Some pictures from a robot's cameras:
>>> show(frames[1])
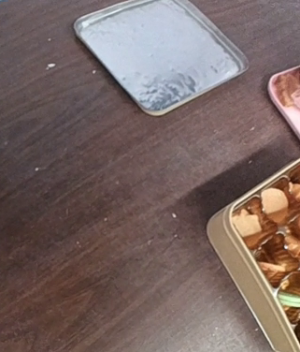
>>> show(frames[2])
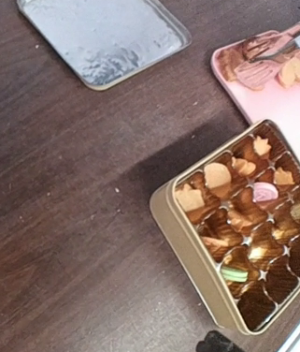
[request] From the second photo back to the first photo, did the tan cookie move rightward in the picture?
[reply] yes
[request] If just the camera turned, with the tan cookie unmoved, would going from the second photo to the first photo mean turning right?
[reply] no
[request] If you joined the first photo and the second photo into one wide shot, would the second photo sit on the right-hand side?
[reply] yes
